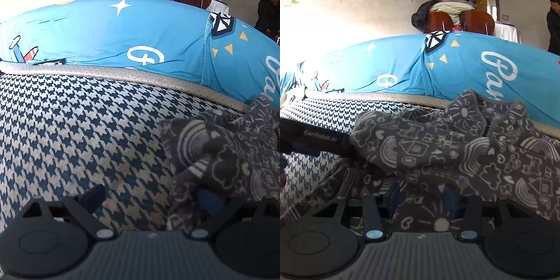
From this vantage point, how far off is the garment @ x=235, y=155?
0.128 m or so.
Distance from camera: which is greater, the blue-and-white houndstooth cover @ x=62, y=129 or the bright blue printed quilt @ x=126, y=39?
Looks like the bright blue printed quilt.
Can you tell how far the spot at x=196, y=46 is from the camera?
It's about 0.253 m away.
So is the spot at x=140, y=84 further from the camera than 0.4 m, would you say? Return a boolean.
false
In this image, which is closer: the spot at x=67, y=65 or the spot at x=132, y=195?
The nearer one is the spot at x=132, y=195.
What's the straight distance from the bright blue printed quilt @ x=126, y=39 over to the blue-and-white houndstooth cover @ x=62, y=129?
Somewhere around 0.212 m.
How far away does the spot at x=195, y=135 sit from the point where this was shot?
Its depth is about 0.141 m.
